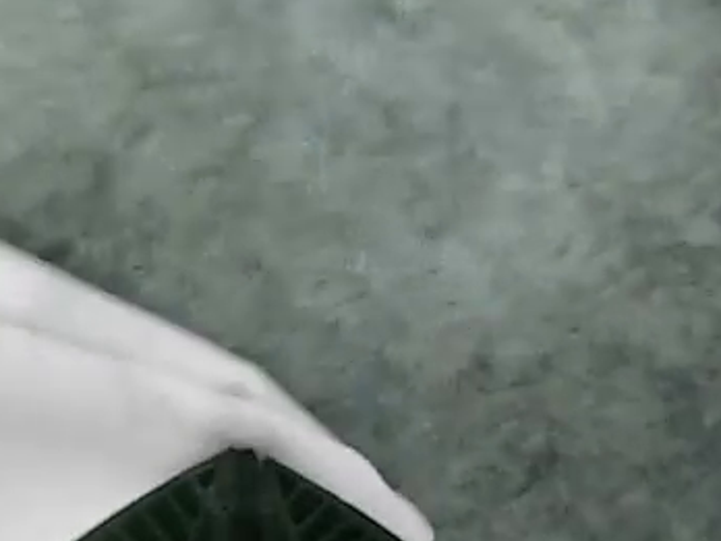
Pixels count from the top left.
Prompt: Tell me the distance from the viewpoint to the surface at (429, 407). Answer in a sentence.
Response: That's 12.6 centimetres.

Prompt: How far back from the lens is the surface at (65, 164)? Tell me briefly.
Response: 11.8 centimetres or so.

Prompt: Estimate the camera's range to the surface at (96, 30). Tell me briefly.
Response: Around 11.7 centimetres.

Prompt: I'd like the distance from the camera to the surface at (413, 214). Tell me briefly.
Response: Maybe 12.3 centimetres.

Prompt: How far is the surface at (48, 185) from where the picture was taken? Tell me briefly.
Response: 11.8 centimetres, roughly.

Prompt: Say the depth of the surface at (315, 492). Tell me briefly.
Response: Somewhere near 11.6 centimetres.

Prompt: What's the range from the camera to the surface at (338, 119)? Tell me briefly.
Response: Around 12.0 centimetres.

